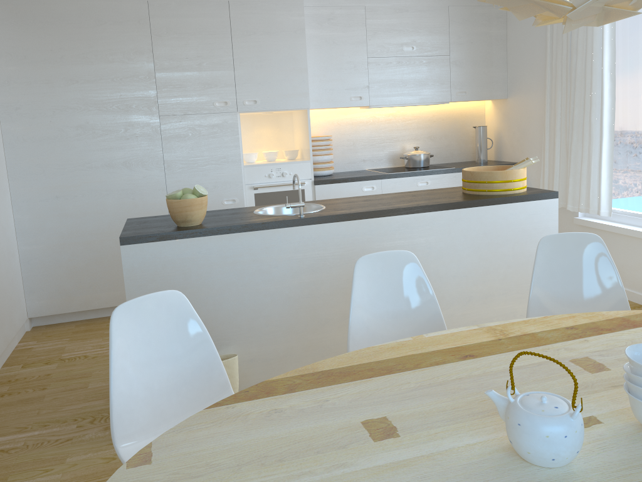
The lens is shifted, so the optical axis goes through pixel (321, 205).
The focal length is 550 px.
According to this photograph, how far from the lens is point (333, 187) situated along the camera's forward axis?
15.5ft

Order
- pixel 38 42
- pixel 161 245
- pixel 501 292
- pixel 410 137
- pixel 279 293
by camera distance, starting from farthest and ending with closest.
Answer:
pixel 410 137
pixel 38 42
pixel 501 292
pixel 279 293
pixel 161 245

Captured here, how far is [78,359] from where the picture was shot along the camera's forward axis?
3595mm

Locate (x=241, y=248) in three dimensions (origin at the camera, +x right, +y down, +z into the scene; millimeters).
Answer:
(-391, 212, 2739)

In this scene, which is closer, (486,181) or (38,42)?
(486,181)

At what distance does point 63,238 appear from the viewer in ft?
13.7

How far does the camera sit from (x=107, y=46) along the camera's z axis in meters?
4.11

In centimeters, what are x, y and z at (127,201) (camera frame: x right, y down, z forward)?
(-149, -4, 428)

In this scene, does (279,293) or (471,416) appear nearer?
(471,416)

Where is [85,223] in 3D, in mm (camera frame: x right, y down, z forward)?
(-1789, 135, 4216)

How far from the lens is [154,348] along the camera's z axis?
179cm

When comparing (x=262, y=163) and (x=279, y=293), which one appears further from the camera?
(x=262, y=163)

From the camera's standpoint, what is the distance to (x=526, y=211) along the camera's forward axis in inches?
124

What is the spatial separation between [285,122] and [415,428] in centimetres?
412

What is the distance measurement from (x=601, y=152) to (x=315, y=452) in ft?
12.1

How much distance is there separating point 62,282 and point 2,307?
61 centimetres

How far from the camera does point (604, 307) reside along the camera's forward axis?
7.52 feet

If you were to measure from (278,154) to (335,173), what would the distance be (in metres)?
0.56

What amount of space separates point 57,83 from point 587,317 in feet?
12.4

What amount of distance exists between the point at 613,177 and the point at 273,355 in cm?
301

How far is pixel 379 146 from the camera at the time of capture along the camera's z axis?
541cm

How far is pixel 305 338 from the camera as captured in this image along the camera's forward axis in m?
2.89

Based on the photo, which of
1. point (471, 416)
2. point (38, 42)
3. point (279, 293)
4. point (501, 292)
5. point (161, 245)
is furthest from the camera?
point (38, 42)
